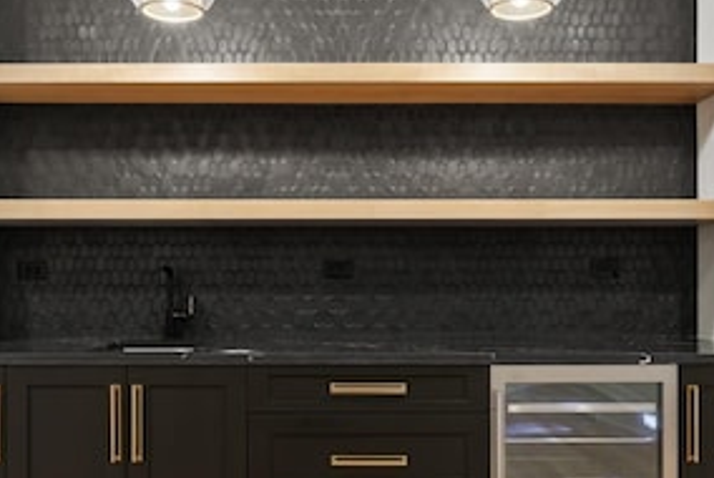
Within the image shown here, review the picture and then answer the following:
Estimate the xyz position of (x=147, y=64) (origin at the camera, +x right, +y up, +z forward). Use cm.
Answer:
(-89, 74, 360)

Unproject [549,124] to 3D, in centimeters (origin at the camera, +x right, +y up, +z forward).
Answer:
(85, 50, 376)

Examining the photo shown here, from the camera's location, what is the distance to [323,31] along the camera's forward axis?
12.5ft

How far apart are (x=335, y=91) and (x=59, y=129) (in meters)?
1.26

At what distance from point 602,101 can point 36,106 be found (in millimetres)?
2469

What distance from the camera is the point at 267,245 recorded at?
12.2 feet

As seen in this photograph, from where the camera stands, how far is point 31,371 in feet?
9.65

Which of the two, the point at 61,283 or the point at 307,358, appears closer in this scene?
the point at 307,358

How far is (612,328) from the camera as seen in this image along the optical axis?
12.1 ft

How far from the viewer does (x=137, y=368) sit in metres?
2.95

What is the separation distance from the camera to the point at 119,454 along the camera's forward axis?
2.94 metres

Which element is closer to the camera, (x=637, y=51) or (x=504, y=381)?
(x=504, y=381)

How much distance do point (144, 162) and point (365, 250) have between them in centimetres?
105

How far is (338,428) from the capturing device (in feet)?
9.75

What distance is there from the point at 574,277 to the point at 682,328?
53 centimetres

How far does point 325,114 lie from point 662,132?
1497 millimetres

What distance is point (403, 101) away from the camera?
366 centimetres

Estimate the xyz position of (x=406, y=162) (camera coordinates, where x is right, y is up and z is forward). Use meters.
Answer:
(0.22, 0.34, 3.75)

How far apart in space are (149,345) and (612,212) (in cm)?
197

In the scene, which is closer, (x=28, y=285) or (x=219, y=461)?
(x=219, y=461)

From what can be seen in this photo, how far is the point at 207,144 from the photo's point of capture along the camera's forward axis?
3.74 m
